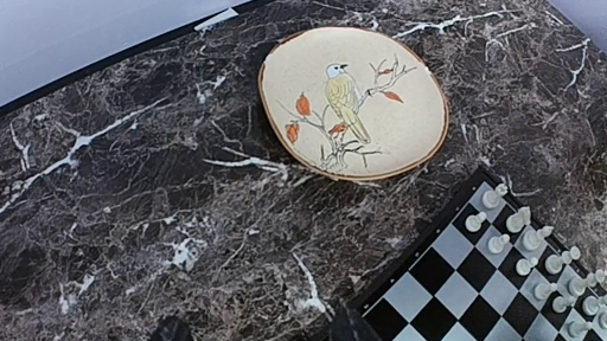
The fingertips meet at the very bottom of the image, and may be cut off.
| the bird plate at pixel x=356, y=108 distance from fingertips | 34.4 cm. |
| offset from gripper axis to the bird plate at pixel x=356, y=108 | 10.3 cm to the right and 7.3 cm down. |
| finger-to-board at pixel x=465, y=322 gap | 28.2 cm. |
